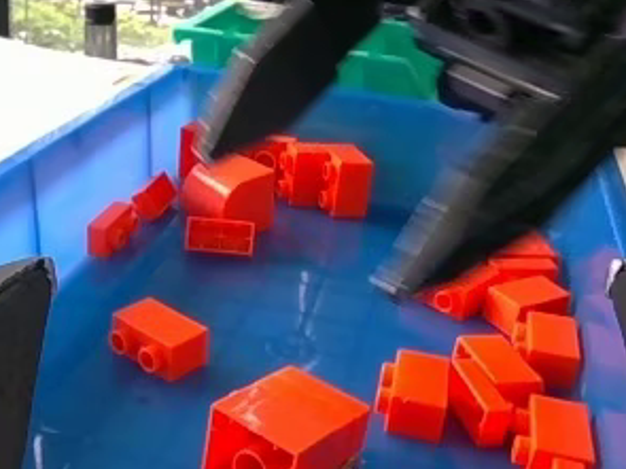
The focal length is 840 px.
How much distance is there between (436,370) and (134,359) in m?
0.107

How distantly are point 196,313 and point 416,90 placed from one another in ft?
0.695

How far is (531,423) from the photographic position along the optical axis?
27.5cm

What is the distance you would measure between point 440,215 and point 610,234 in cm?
18.1

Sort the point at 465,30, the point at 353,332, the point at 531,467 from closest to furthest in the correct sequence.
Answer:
the point at 465,30
the point at 531,467
the point at 353,332

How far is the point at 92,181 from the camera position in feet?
1.210

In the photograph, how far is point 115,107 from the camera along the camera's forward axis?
0.388 metres

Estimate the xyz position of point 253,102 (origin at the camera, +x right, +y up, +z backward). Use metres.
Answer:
(-0.015, 0.033, -0.209)

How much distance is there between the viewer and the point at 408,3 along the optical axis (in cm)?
22.0

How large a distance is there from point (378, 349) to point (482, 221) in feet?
0.550

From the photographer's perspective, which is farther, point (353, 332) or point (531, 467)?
point (353, 332)

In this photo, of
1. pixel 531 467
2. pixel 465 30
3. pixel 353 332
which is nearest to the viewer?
pixel 465 30

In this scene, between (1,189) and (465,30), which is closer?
(465,30)

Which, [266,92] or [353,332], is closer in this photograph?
[266,92]

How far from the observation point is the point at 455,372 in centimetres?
29.4

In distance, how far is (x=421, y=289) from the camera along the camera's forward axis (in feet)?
0.582

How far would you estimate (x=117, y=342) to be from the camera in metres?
0.299

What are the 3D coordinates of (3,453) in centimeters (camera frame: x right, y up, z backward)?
(-3.2, -2.2, -8.3)

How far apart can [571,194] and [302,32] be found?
2.98 inches

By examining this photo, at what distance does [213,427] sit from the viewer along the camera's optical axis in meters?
0.231

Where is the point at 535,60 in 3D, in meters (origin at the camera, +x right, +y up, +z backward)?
(0.050, 0.039, -0.193)

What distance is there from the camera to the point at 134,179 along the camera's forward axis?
413 mm

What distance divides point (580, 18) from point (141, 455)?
175 millimetres
